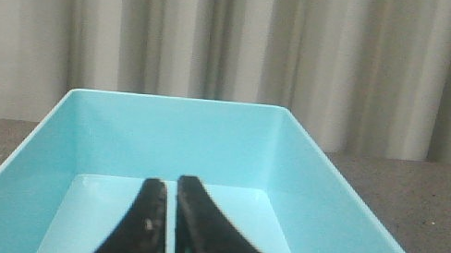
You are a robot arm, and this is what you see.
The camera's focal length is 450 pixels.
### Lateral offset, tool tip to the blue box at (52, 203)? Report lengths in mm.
105 millimeters to the left.

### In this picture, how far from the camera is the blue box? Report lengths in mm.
419 millimeters.

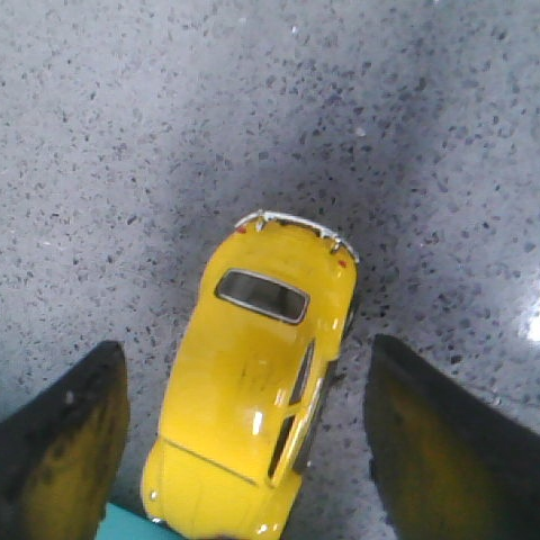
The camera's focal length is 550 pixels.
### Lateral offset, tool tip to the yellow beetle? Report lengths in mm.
9 millimeters to the right.

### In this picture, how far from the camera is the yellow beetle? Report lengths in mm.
143 millimeters.

